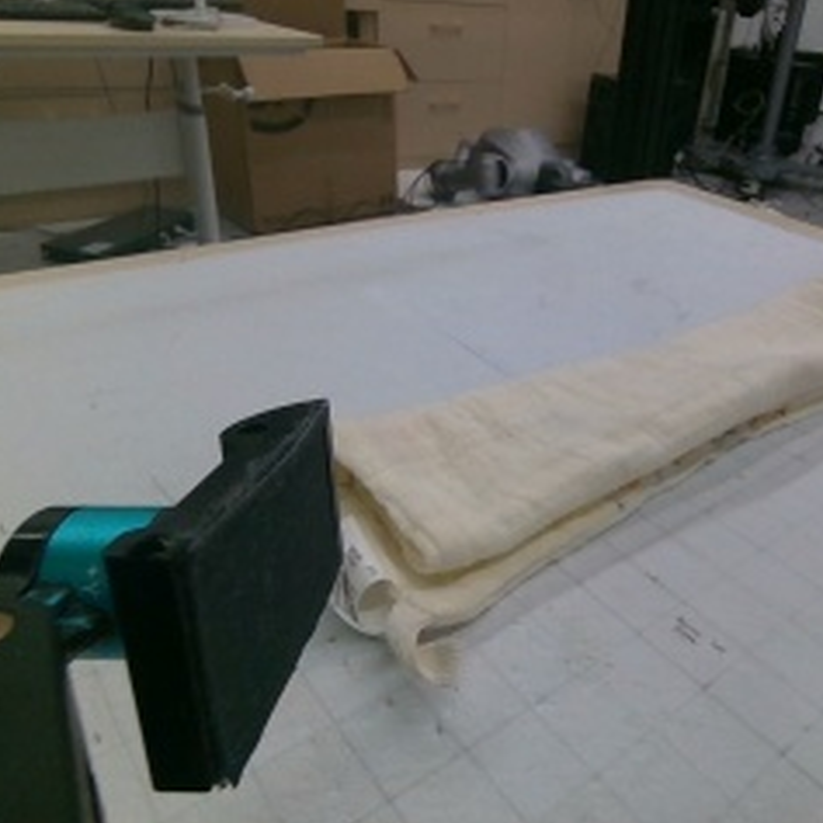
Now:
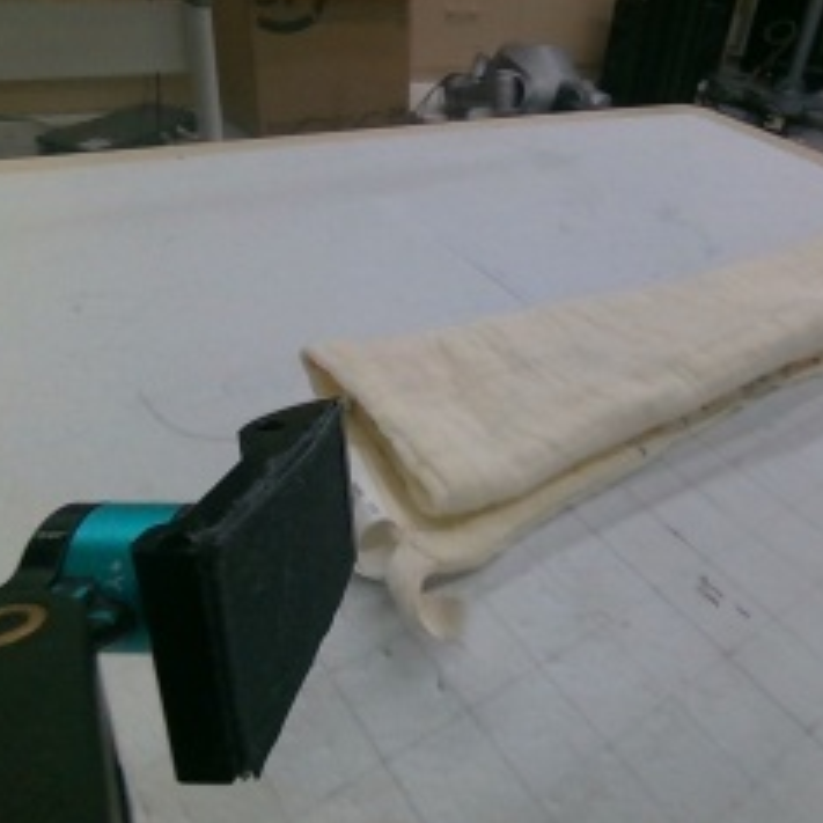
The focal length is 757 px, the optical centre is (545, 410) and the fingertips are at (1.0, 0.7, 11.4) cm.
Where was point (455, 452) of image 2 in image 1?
[444, 515]
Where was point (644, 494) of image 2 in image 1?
[622, 545]
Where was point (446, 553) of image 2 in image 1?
[440, 608]
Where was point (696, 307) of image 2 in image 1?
[664, 370]
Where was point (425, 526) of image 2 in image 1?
[420, 584]
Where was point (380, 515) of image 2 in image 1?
[378, 576]
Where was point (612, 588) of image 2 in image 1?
[596, 633]
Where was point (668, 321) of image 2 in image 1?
[639, 384]
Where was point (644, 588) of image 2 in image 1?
[625, 631]
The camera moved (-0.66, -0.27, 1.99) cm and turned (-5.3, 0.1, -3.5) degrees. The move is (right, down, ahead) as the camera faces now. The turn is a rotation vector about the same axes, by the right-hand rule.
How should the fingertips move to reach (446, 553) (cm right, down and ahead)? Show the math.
Match in image 1: (440, 608)
Lens distortion: small
Without the rotation = (440, 608) rotated by (5.3, -0.1, 3.5) degrees = (431, 528)
Parallax in y = 528 - 553 = -25 px
Pixels from centre = 528 - 410 = 118 px
Depth = (focal length * move down - pixels from centre * move ahead) / parallax = (757 * (-0.27) - 118 * 1.99) / (-25) = (-204.39 - 234.82) / (-25) = -439.21 / (-25) = 17.6 cm
Right of the camera = (x - centre x) * depth / focal length = (446 - 545) * 17.6 / 757 = -2.3 cm
Down from the camera = (y - centre y) * depth / focal length = (553 - 410) * 17.6 / 757 = 3.3 cm
From the fingertips = (right, down, depth) - fingertips = (-2.3, 3.3, 17.6) - (1.0, 0.7, 11.4) = (-3.3, 2.6, 6.2) cm
Between the fingers? no
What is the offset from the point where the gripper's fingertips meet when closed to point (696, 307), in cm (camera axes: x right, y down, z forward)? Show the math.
Match in image 1: (664, 370)
Lens distortion: small
Without the rotation = (664, 370) rotated by (5.3, -0.1, 3.5) degrees = (668, 307)
Parallax in x = 668 - 696 = -28 px
Pixels from centre = 668 - 545 = 123 px
Depth = (focal length * move right - pixels from centre * move ahead) / parallax = (757 * (-0.66) - 123 * 1.99) / (-28) = (-499.62 - 244.77) / (-28) = -744.39 / (-28) = 26.6 cm
Right of the camera = (x - centre x) * depth / focal length = (696 - 545) * 26.6 / 757 = 5.3 cm
Down from the camera = (y - centre y) * depth / focal length = (307 - 410) * 26.6 / 757 = -3.6 cm
From the fingertips = (right, down, depth) - fingertips = (5.3, -3.6, 26.6) - (1.0, 0.7, 11.4) = (4.3, -4.3, 15.2) cm
Between the fingers? no
